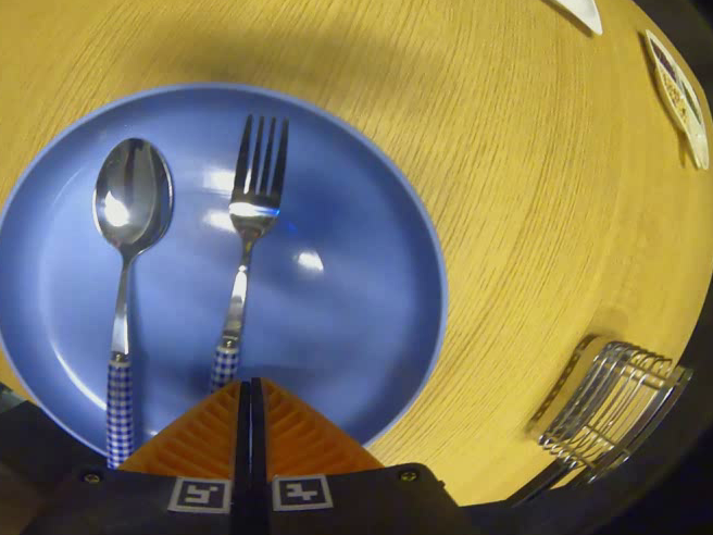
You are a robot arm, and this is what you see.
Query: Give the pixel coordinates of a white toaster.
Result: There isn't a white toaster in this view.
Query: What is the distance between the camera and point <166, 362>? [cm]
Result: 14.9 cm.
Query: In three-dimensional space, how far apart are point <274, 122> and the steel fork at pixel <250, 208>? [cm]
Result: 4.3 cm.
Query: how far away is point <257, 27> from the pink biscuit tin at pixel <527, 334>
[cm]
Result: I can't spot any pink biscuit tin.
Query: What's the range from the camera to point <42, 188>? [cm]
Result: 10.9 cm.
